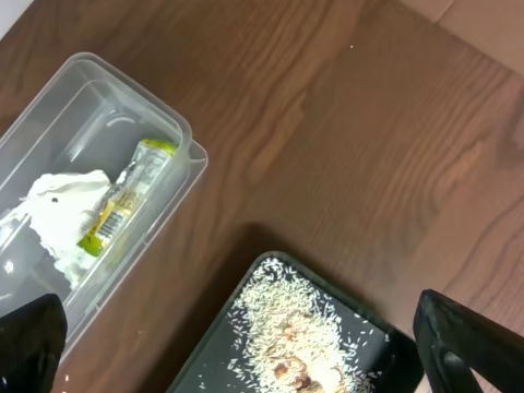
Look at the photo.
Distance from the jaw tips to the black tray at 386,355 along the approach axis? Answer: 19.0 centimeters
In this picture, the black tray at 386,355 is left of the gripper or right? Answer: right
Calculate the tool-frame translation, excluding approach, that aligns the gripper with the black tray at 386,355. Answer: right 15.8 centimeters / down 22.9 centimeters
